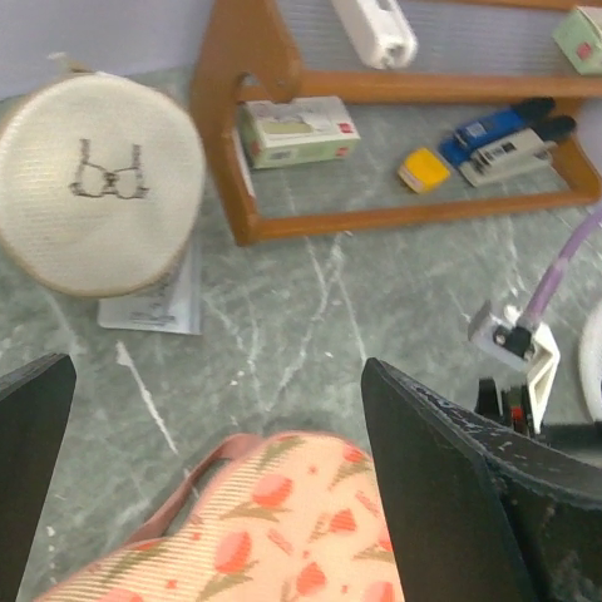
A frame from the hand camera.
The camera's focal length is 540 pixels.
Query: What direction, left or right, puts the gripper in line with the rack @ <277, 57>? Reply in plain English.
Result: The rack @ <277, 57>? right.
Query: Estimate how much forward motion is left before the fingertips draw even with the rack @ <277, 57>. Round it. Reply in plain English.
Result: It's 30 cm.
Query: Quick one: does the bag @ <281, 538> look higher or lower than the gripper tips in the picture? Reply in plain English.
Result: The bag @ <281, 538> is lower in the picture.
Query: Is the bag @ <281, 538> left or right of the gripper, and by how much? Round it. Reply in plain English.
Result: Best guess: 3 cm right.
